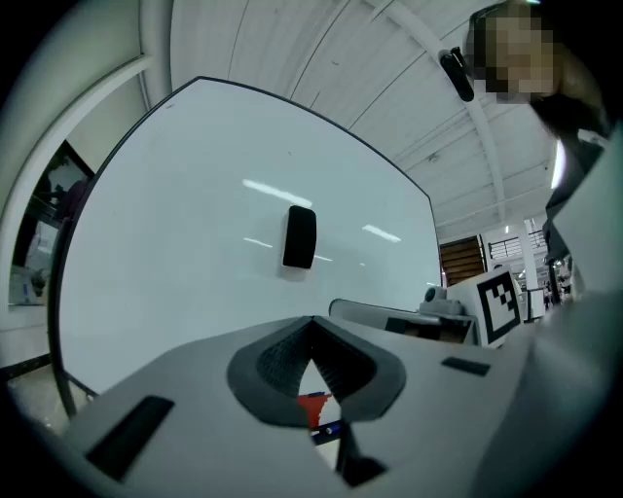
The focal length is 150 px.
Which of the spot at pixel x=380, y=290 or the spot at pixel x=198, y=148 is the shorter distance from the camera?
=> the spot at pixel x=198, y=148
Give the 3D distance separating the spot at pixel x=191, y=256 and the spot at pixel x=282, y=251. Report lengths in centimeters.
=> 15.7 cm
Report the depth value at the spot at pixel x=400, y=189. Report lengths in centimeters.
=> 57.6 cm
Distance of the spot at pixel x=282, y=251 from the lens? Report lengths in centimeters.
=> 26.9 cm
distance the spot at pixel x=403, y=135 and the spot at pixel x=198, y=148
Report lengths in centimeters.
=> 211.2 cm
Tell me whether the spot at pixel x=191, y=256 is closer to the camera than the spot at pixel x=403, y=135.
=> yes
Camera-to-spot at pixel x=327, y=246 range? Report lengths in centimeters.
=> 31.9 cm
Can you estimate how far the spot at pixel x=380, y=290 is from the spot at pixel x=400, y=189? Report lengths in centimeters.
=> 48.1 cm
